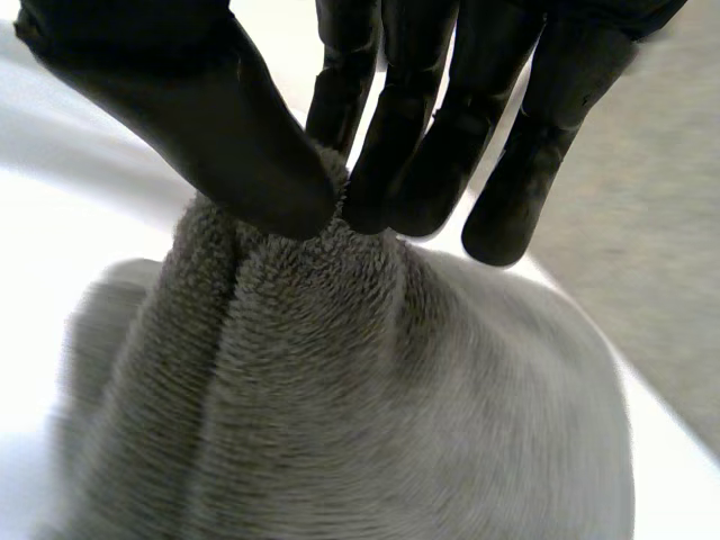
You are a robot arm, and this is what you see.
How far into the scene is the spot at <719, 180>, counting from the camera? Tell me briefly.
Measured from the camera, the spot at <719, 180> is 57.0 centimetres away.
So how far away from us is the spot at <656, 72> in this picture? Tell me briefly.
The distance from the camera to the spot at <656, 72> is 64.2 centimetres.
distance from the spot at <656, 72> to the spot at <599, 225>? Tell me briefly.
distance from the spot at <656, 72> to the spot at <599, 225> is roughly 23.4 centimetres
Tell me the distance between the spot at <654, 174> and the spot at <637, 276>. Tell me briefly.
The distance of the spot at <654, 174> from the spot at <637, 276> is about 14.7 centimetres.
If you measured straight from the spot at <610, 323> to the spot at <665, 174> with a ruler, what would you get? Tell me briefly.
The Euclidean distance from the spot at <610, 323> to the spot at <665, 174> measures 22.3 centimetres.
